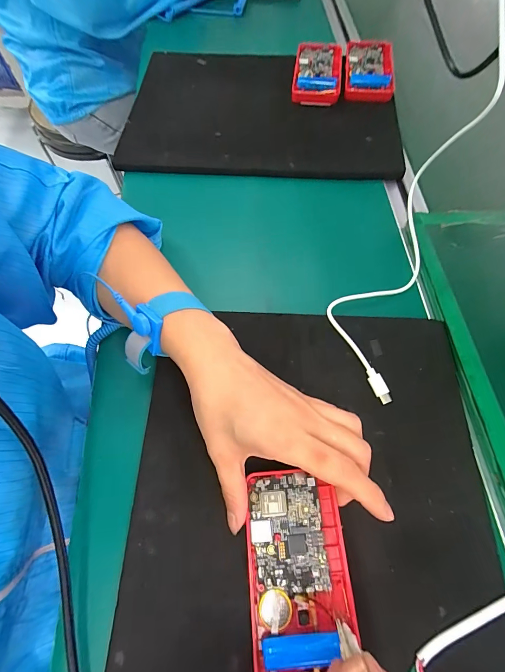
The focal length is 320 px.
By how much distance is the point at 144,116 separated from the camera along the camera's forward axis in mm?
390

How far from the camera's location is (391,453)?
23.9 centimetres

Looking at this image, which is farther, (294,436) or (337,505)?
(337,505)

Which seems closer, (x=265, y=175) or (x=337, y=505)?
(x=337, y=505)

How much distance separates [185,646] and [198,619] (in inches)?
0.61

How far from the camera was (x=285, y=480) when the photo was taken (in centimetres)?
22.2

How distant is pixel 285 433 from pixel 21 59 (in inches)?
35.64

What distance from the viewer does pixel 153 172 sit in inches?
15.01

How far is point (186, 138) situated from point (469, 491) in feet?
1.502

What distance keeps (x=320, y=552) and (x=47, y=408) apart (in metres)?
0.206

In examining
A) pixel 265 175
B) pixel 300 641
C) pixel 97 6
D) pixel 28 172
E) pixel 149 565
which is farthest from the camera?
pixel 97 6

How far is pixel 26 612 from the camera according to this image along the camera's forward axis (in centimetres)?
24.1

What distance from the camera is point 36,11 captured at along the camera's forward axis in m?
0.534

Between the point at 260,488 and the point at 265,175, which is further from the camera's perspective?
the point at 265,175

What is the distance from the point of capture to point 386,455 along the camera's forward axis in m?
0.238

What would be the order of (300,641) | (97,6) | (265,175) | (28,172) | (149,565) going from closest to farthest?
(300,641)
(149,565)
(28,172)
(265,175)
(97,6)

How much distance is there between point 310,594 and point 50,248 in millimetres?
307

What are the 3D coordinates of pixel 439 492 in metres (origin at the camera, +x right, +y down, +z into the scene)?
(0.134, 0.112, 0.226)

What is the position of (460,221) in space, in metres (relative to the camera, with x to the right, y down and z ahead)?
(0.213, -0.117, 0.323)

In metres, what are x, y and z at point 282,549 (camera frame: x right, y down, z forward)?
(0.020, 0.140, 0.206)

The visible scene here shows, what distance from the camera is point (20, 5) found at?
536 mm

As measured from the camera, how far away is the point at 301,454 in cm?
18.2

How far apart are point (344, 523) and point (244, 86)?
53.6 centimetres
